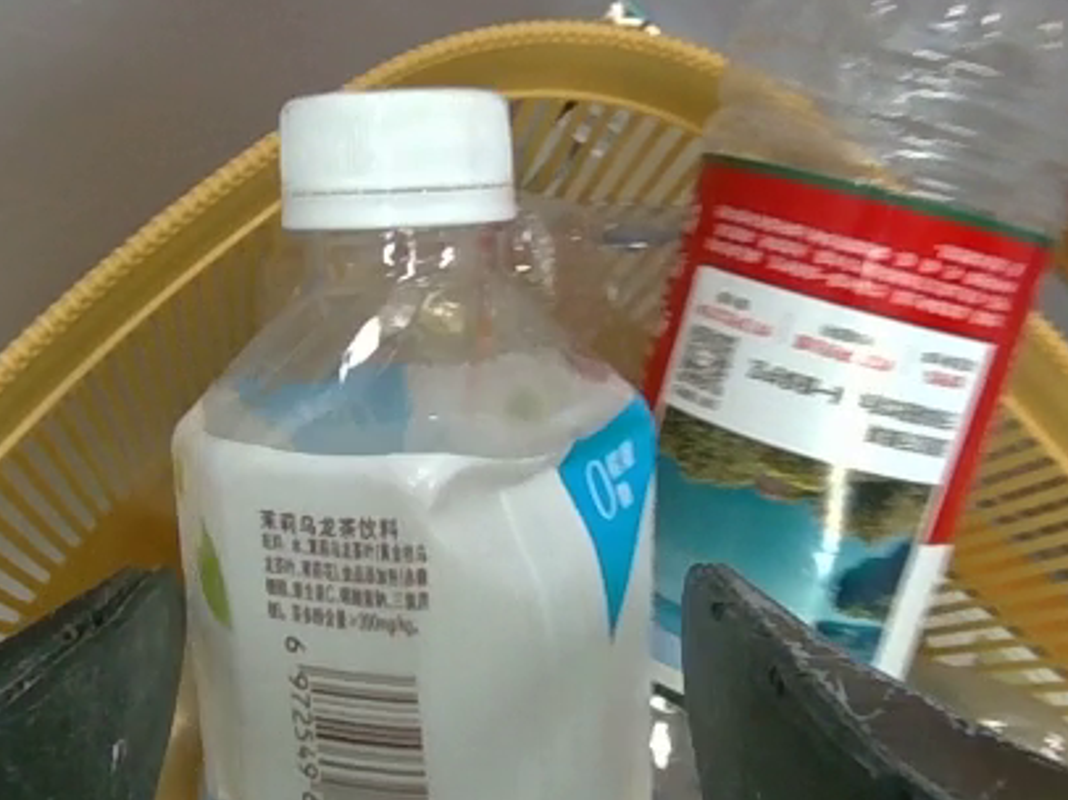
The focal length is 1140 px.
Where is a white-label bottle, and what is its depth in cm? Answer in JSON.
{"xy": [409, 443], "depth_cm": 13.3}
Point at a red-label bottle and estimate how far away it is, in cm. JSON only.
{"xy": [861, 325], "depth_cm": 17.4}
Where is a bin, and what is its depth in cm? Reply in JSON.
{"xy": [14, 448], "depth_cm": 20.0}
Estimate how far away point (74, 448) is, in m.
0.219
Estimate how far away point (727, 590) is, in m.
0.128
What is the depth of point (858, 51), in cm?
17.5
